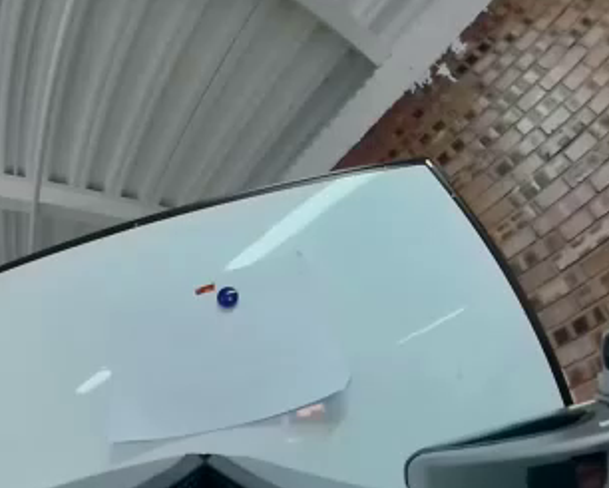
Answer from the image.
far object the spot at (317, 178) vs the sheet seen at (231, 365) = The spot at (317, 178).
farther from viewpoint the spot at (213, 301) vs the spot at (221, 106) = The spot at (221, 106).
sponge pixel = Not visible.
